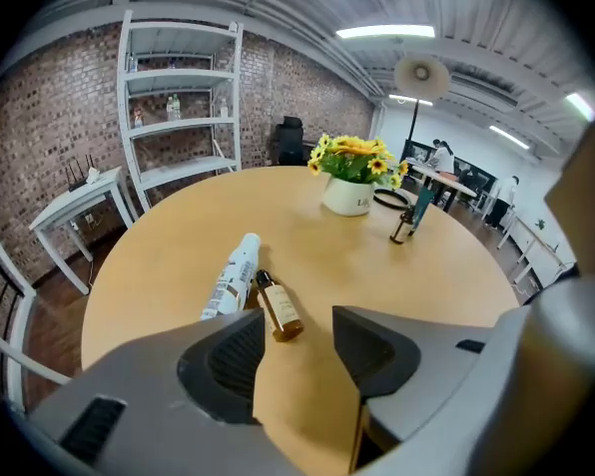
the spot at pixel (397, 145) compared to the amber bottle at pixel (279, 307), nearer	The amber bottle at pixel (279, 307)
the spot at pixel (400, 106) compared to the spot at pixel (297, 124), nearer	The spot at pixel (297, 124)
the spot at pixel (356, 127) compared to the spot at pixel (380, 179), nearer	The spot at pixel (380, 179)
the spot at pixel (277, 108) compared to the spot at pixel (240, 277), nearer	The spot at pixel (240, 277)
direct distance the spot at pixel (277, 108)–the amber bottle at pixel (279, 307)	277 cm
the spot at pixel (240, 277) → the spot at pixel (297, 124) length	256 cm
